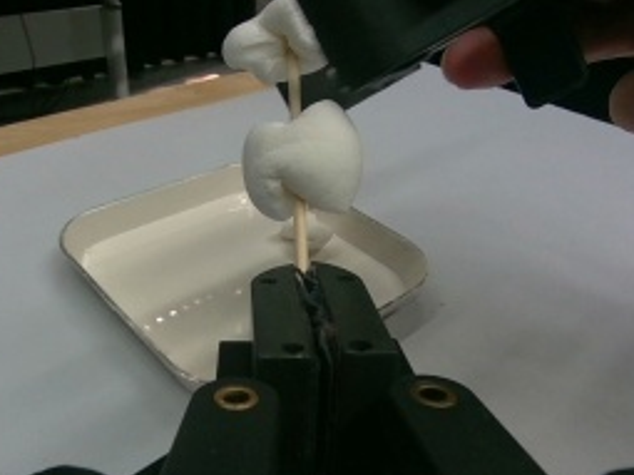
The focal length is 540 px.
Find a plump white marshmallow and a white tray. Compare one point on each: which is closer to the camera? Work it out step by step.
Plump white marshmallow: at (304, 150), depth: about 16.3 cm
White tray: at (172, 249), depth: about 30.2 cm
Compare the depths: 16.3 < 30.2
Answer: plump white marshmallow
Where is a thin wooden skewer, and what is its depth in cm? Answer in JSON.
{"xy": [292, 60], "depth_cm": 16.2}
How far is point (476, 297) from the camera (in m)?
0.29
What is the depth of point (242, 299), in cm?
27.3
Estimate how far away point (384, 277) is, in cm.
29.0
